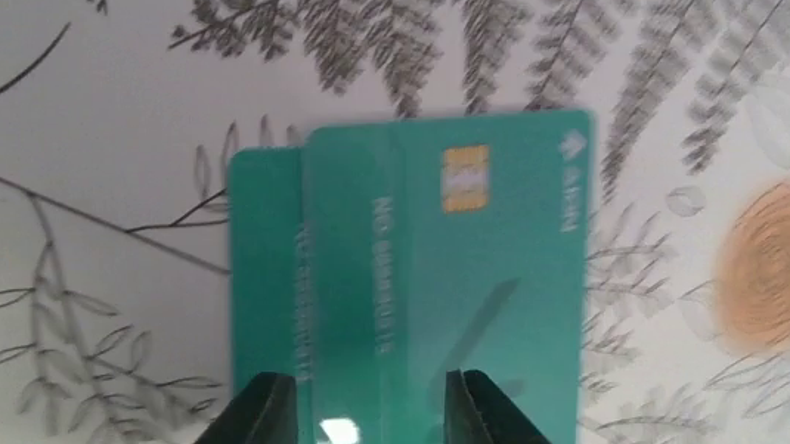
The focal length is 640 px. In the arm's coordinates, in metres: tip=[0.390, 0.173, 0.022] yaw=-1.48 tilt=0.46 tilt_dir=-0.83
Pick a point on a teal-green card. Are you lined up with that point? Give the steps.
Teal-green card: pixel (443, 198)
Going straight down, the gripper lands at: (352, 370)
Offset right in the picture ≈ 0.017 m
Offset up in the picture ≈ 0.028 m
Picture right, in the arm's axes = (cos(yaw), sin(yaw)) = (cos(-1.48), sin(-1.48)) = (0.091, -0.996)
Picture up, in the arm's axes = (-sin(yaw), cos(yaw)) = (0.996, 0.091)
Move = offset right × picture right + offset up × picture up = 0.017 × (0.091, -0.996) + 0.028 × (0.996, 0.091) = (0.029, -0.014) m
New position = tip + move = (0.390, 0.173) + (0.029, -0.014) = (0.419, 0.159) m
Length of the move = √(0.029² + (-0.014)²) = 0.032 m
Lined up (within 0.02 m)? 0.032 ≥ 0.02, so no
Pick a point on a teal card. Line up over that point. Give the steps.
Teal card: pixel (265, 168)
Going straight down, the gripper lands at: (352, 370)
Offset right in the picture ≈ -0.014 m
Offset up in the picture ≈ 0.035 m
Picture right, in the arm's axes = (cos(yaw), sin(yaw)) = (cos(-1.48), sin(-1.48)) = (0.091, -0.996)
Picture up, in the arm's axes = (-sin(yaw), cos(yaw)) = (0.996, 0.091)
Move = offset right × picture right + offset up × picture up = -0.014 × (0.091, -0.996) + 0.035 × (0.996, 0.091) = (0.034, 0.017) m
New position = tip + move = (0.390, 0.173) + (0.034, 0.017) = (0.424, 0.190) m
Length of the move = √(0.034² + 0.017²) = 0.038 m
Lined up before the move (within 0.02 m)? 0.038 ≥ 0.02, so no
